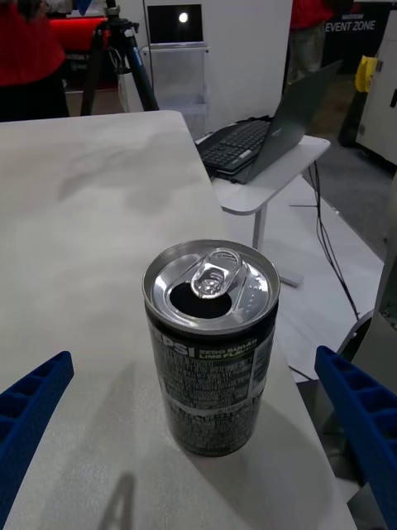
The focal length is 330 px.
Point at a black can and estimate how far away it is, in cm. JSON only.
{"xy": [212, 347], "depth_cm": 11.0}
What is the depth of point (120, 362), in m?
0.218
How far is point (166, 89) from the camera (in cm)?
226.1
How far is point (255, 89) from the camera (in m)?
2.451
